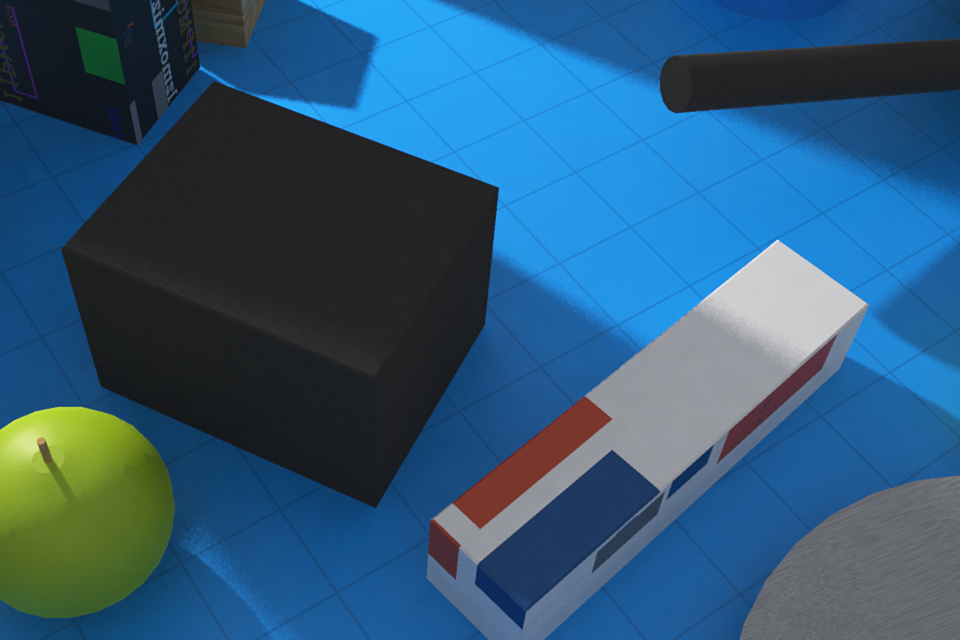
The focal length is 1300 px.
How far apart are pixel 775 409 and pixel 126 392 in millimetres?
232

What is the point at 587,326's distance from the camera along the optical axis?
505 millimetres

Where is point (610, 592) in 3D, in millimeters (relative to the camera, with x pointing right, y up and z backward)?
(44, -91, -435)

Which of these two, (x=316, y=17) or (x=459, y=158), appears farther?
(x=316, y=17)

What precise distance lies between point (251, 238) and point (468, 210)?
0.07 metres

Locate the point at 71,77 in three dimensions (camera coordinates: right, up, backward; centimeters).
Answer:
(-16.8, 9.9, -53.3)

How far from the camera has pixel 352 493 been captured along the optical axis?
1.471 ft

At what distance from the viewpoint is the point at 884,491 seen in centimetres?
44.1

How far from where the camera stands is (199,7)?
0.58 m

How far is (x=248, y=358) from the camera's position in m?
0.41

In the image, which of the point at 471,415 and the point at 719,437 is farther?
the point at 471,415

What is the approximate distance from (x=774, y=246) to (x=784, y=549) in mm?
112

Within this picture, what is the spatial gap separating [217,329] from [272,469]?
0.07 metres

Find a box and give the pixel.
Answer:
[640,448]

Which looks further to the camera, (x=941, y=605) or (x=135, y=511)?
(x=941, y=605)

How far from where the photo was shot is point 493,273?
51.9 cm

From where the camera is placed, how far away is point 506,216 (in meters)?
0.54

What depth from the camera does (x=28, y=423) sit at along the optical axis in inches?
15.61
